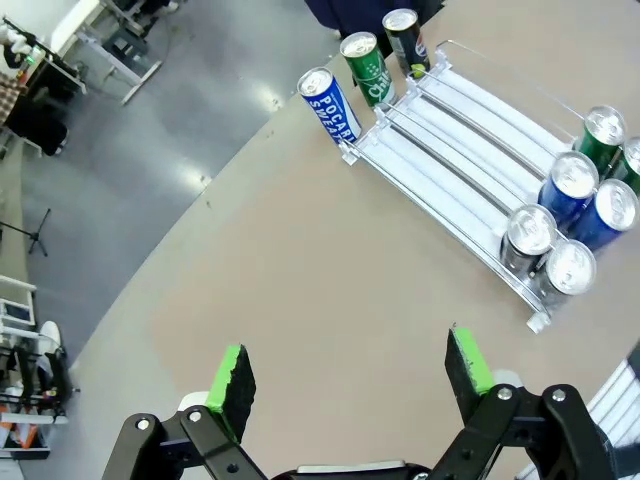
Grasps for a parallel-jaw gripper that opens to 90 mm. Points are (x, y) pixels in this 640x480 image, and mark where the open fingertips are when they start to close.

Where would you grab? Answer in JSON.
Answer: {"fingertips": [[302, 109], [341, 78]]}

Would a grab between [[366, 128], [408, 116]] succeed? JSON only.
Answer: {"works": false, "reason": "slips"}

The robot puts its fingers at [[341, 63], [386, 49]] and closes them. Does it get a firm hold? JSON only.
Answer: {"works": true}

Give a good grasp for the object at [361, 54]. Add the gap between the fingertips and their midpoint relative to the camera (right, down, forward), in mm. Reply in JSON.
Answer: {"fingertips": [[345, 75], [390, 55]], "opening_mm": 72, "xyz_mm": [69, -256, 470]}

